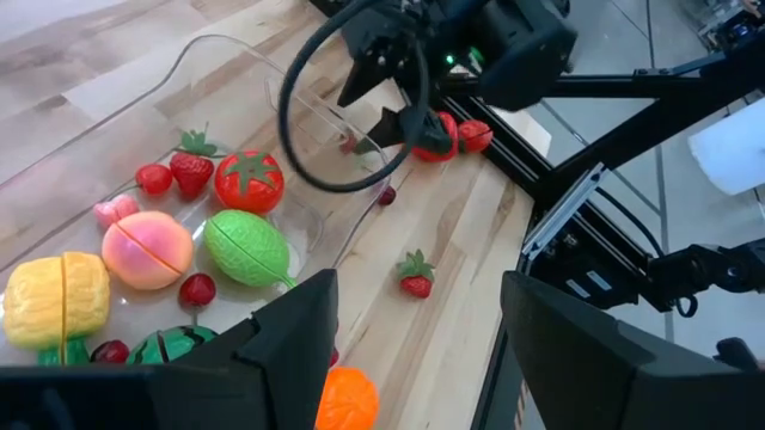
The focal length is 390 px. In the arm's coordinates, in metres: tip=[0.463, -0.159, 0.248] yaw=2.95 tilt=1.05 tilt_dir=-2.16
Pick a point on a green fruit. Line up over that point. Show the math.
Green fruit: pixel (249, 247)
Going straight down, the gripper lands at: (218, 393)
Error right in the image ≈ -0.011 m (measured in the arm's xy plane; from this camera angle, the point appears right of the landing spot)
Error up in the image ≈ 0.090 m
Image right, in the arm's axes = (cos(yaw), sin(yaw)) = (cos(2.95), sin(2.95)) = (-0.982, 0.190)
Image up, in the arm's axes = (-sin(yaw), cos(yaw)) = (-0.190, -0.982)
Move = error right × image right + error up × image up = -0.011 × (-0.982, 0.190) + 0.090 × (-0.190, -0.982) = (-0.006, -0.090) m
New position = tip + move = (0.463, -0.159) + (-0.006, -0.090) = (0.457, -0.249) m
Length of the move = √((-0.006)² + (-0.090)²) = 0.090 m
Lined up before moving (within 0.02 m)? 0.090 ≥ 0.02, so no
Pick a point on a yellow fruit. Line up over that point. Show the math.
Yellow fruit: pixel (50, 299)
Going straight down, the gripper lands at: (218, 393)
Error right in the image ≈ -0.107 m
Error up in the image ≈ 0.033 m
Image right, in the arm's axes = (cos(yaw), sin(yaw)) = (cos(2.95), sin(2.95)) = (-0.982, 0.190)
Image up, in the arm's axes = (-sin(yaw), cos(yaw)) = (-0.190, -0.982)
Move = error right × image right + error up × image up = -0.107 × (-0.982, 0.190) + 0.033 × (-0.190, -0.982) = (0.099, -0.053) m
New position = tip + move = (0.463, -0.159) + (0.099, -0.053) = (0.562, -0.212) m
Length of the move = √(0.099² + (-0.053)²) = 0.112 m
Lined up before moving (within 0.02 m)? 0.112 ≥ 0.02, so no
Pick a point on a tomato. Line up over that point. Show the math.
Tomato: pixel (249, 180)
Going straight down, the gripper lands at: (218, 393)
Error right in the image ≈ -0.023 m (measured in the arm's xy plane; from this camera angle, the point appears right of the landing spot)
Error up in the image ≈ 0.144 m
Image right, in the arm's axes = (cos(yaw), sin(yaw)) = (cos(2.95), sin(2.95)) = (-0.982, 0.190)
Image up, in the arm's axes = (-sin(yaw), cos(yaw)) = (-0.190, -0.982)
Move = error right × image right + error up × image up = -0.023 × (-0.982, 0.190) + 0.144 × (-0.190, -0.982) = (-0.005, -0.146) m
New position = tip + move = (0.463, -0.159) + (-0.005, -0.146) = (0.458, -0.305) m
Length of the move = √((-0.005)² + (-0.146)²) = 0.146 m
Lined up before moving (within 0.02 m)? 0.146 ≥ 0.02, so no
